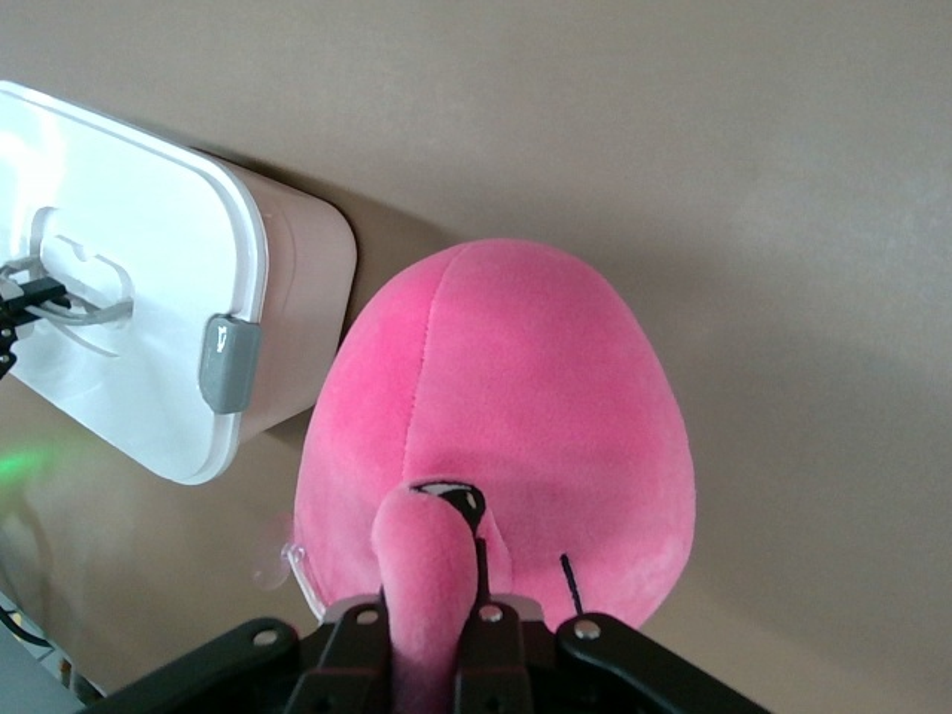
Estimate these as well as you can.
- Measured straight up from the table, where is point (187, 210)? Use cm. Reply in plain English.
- Point (187, 210) is 15.1 centimetres above the table.
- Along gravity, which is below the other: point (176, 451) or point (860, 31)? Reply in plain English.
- Of point (176, 451) and point (860, 31), point (860, 31) is lower.
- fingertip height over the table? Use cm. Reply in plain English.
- The tool tip's height over the table is 27.6 centimetres.
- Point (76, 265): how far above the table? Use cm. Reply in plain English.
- Point (76, 265) is 15.1 centimetres above the table.
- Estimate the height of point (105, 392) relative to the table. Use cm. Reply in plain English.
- Measured up from the table, point (105, 392) is at 15.1 centimetres.
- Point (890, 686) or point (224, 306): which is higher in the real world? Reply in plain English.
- The one that's higher is point (224, 306).
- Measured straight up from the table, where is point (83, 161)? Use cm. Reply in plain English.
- Measured up from the table, point (83, 161) is at 15.1 centimetres.
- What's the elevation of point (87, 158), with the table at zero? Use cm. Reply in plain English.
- Measured up from the table, point (87, 158) is at 15.1 centimetres.
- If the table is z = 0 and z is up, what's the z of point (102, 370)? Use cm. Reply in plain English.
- Relative to the table, the height of point (102, 370) is 15.1 centimetres.
